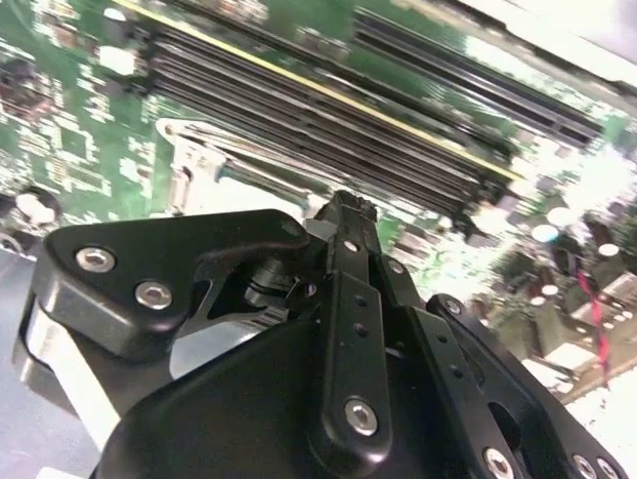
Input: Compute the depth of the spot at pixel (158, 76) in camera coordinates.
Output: 15.7 centimetres
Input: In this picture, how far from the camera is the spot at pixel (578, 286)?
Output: 18.0 centimetres
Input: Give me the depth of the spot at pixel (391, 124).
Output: 15.2 centimetres
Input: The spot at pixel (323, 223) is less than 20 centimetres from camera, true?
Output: Yes
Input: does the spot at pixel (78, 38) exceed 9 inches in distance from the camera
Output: No
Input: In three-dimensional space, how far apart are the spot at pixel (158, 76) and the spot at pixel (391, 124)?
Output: 9.2 centimetres
